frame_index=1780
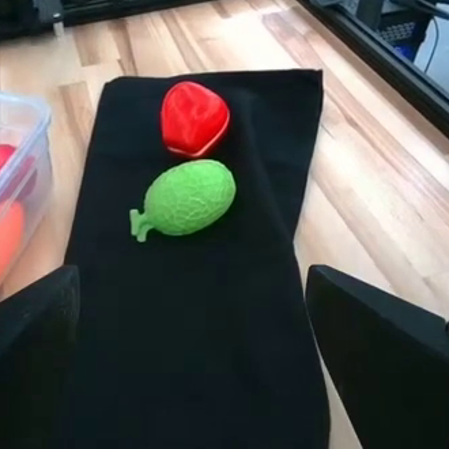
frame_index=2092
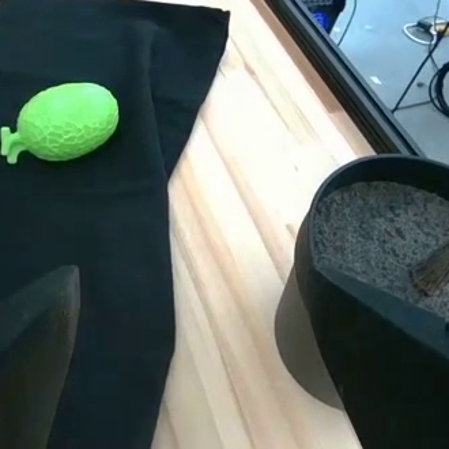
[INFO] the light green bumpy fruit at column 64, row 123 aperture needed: 66 mm
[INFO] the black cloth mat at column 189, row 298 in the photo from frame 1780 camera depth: 288 mm
